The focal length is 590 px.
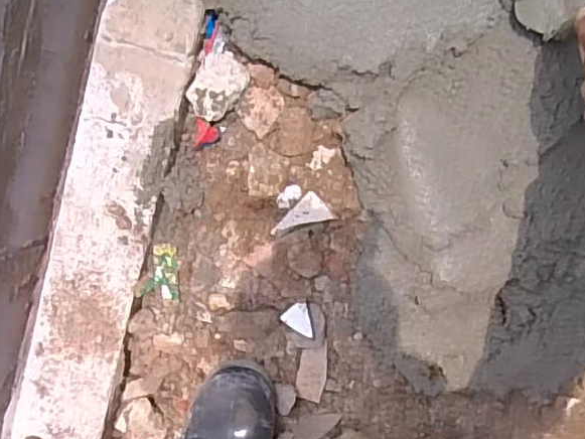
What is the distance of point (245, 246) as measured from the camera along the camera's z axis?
0.627 meters

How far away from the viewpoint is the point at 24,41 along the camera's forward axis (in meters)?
0.828

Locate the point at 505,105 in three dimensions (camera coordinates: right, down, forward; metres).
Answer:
(0.203, -0.109, 0.553)

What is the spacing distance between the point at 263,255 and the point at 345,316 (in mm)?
111

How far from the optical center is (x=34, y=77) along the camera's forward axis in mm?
878

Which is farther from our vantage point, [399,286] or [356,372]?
[356,372]

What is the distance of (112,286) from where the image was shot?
0.628 metres

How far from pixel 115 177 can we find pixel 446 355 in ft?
1.274

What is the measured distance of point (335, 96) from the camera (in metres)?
0.587

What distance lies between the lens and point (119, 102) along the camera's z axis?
60.1cm

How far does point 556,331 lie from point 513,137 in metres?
0.195

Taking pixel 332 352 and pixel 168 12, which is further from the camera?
pixel 332 352

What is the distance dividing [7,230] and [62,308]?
36.2 cm

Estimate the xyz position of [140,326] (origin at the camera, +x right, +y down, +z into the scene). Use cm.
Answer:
(-16.8, 11.8, 65.1)

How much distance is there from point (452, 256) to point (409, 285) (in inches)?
2.11

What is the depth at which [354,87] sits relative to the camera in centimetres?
57.5

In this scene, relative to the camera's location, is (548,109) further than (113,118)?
No

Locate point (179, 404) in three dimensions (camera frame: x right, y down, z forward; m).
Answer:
(-0.132, 0.216, 0.689)

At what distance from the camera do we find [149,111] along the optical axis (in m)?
0.600

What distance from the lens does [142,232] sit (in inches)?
24.37

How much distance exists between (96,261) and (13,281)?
18.15 inches
